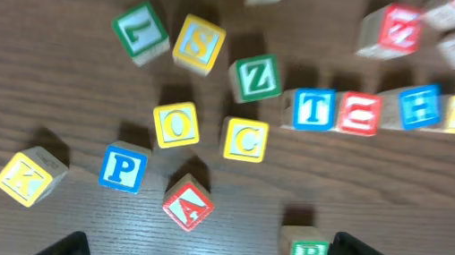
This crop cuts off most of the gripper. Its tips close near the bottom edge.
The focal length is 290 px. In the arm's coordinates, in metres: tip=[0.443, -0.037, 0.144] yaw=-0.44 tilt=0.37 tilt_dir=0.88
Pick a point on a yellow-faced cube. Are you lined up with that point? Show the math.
Yellow-faced cube: at (201, 37)
Spot straight below the gripper: (189, 168)
Offset right in the image ≈ 0.008 m
Offset up in the image ≈ 0.099 m
Image right, in the arm's axes = (cos(yaw), sin(yaw)) = (cos(-0.44), sin(-0.44)) = (0.905, -0.426)
Image up, in the arm's axes = (-sin(yaw), cos(yaw)) = (0.426, 0.905)
Move = offset right · image right + offset up · image up = 0.008 · (0.905, -0.426) + 0.099 · (0.426, 0.905) = (0.049, 0.086) m
Target = tip + move = (0.443, -0.037) + (0.049, 0.086) = (0.492, 0.049) m
Distance to move = √(0.049² + 0.086²) = 0.099 m
Lined up (within 0.02 m)? 0.099 ≥ 0.02, so no
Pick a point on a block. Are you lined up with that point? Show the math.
Block: at (32, 173)
Spot straight below the gripper: (189, 168)
Offset right in the image ≈ -0.113 m
Offset up in the image ≈ 0.002 m
Image right, in the arm's axes = (cos(yaw), sin(yaw)) = (cos(-0.44), sin(-0.44)) = (0.905, -0.426)
Image up, in the arm's axes = (-sin(yaw), cos(yaw)) = (0.426, 0.905)
Move = offset right · image right + offset up · image up = -0.113 · (0.905, -0.426) + 0.002 · (0.426, 0.905) = (-0.101, 0.050) m
Target = tip + move = (0.443, -0.037) + (-0.101, 0.050) = (0.342, 0.013) m
Distance to move = √((-0.101)² + 0.050²) = 0.113 m
Lined up (within 0.02 m)? 0.113 ≥ 0.02, so no
